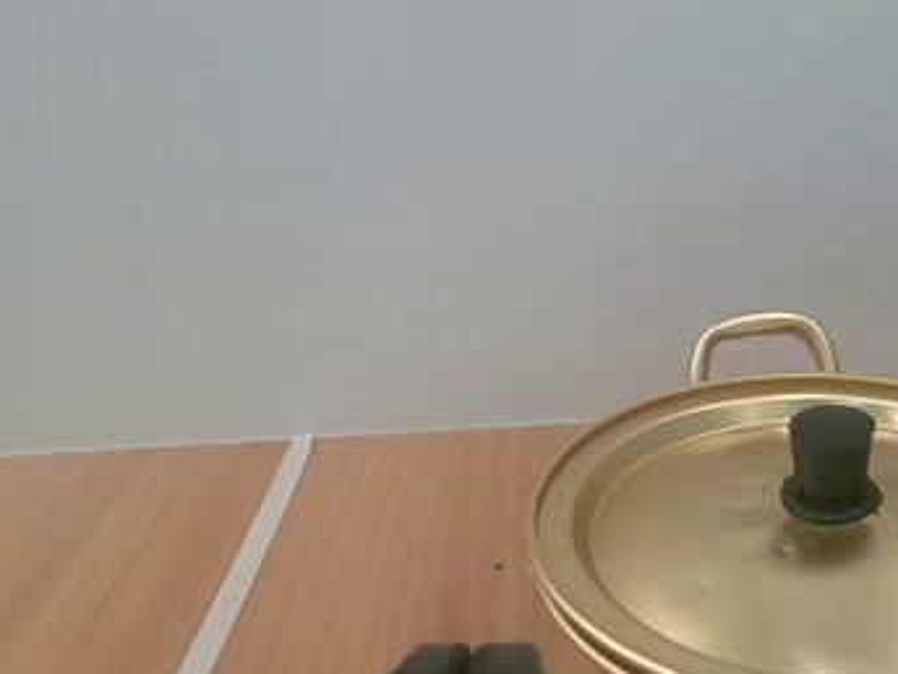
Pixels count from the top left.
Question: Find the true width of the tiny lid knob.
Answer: 21 millimeters

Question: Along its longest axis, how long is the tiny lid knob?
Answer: 33 millimeters

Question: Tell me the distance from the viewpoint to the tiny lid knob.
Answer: 273 millimeters

